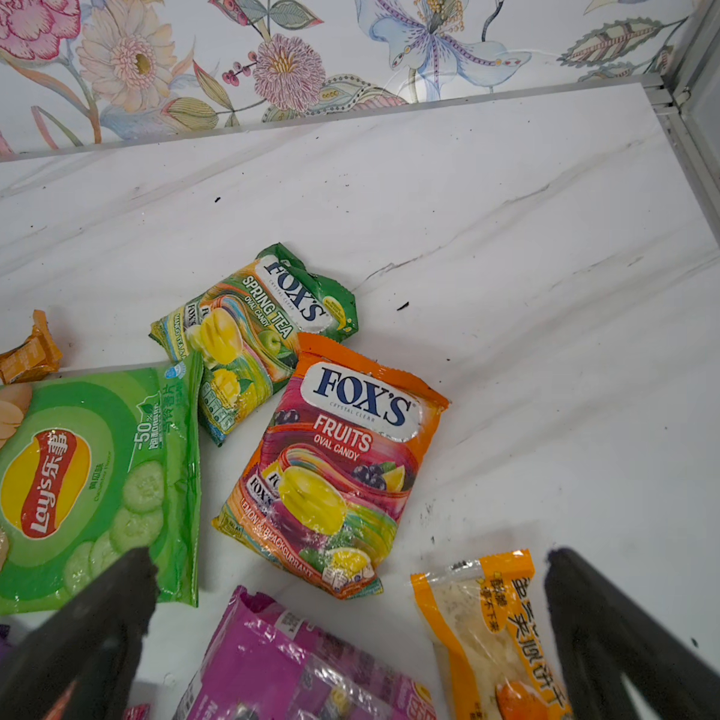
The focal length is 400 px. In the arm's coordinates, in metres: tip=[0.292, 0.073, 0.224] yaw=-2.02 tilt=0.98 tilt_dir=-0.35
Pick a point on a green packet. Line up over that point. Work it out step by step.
Green packet: pixel (238, 323)
Where the gripper would land: (391, 582)
Gap right in the picture: about -0.122 m
Gap up in the picture: about 0.182 m
Picture right, in the arm's axes = (cos(yaw), sin(yaw)) = (cos(-2.02), sin(-2.02)) = (-0.434, -0.901)
Picture up, in the arm's axes = (-sin(yaw), cos(yaw)) = (0.901, -0.434)
Move = gap right * picture right + gap up * picture up = -0.122 * (-0.434, -0.901) + 0.182 * (0.901, -0.434) = (0.217, 0.031) m
New position = tip + move = (0.292, 0.073) + (0.217, 0.031) = (0.509, 0.104) m
Length of the move = sqrt(0.217^2 + 0.031^2) = 0.219 m
Lined up to begin with (within 0.02 m)? 0.219 >= 0.02, so no
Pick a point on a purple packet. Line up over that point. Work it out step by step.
Purple packet: pixel (278, 668)
Where the gripper would land: (391, 582)
Gap right in the picture: about -0.056 m
Gap up in the picture: about -0.037 m
Picture right, in the arm's axes = (cos(yaw), sin(yaw)) = (cos(-2.02), sin(-2.02)) = (-0.434, -0.901)
Picture up, in the arm's axes = (-sin(yaw), cos(yaw)) = (0.901, -0.434)
Move = gap right * picture right + gap up * picture up = -0.056 * (-0.434, -0.901) + (-0.037) * (0.901, -0.434) = (-0.009, 0.067) m
New position = tip + move = (0.292, 0.073) + (-0.009, 0.067) = (0.283, 0.140) m
Length of the move = sqrt((-0.009)^2 + 0.067^2) = 0.068 m
Lined up to begin with (within 0.02 m)? 0.068 >= 0.02, so no
